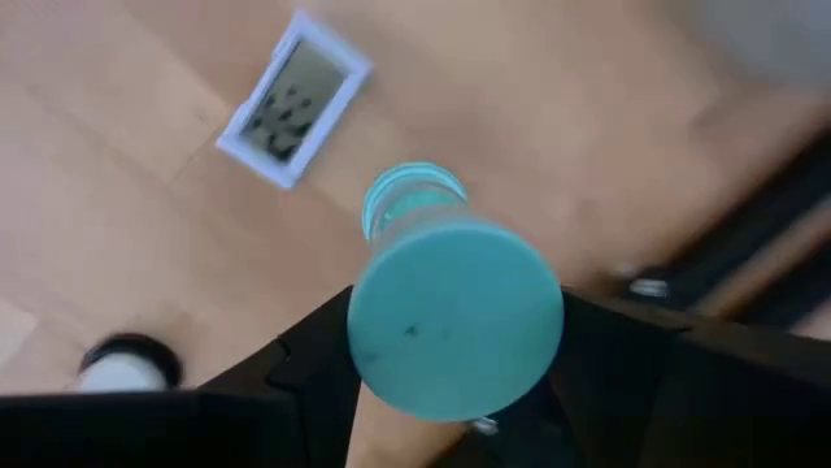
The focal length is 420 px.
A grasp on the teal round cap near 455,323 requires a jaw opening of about 4 cm.
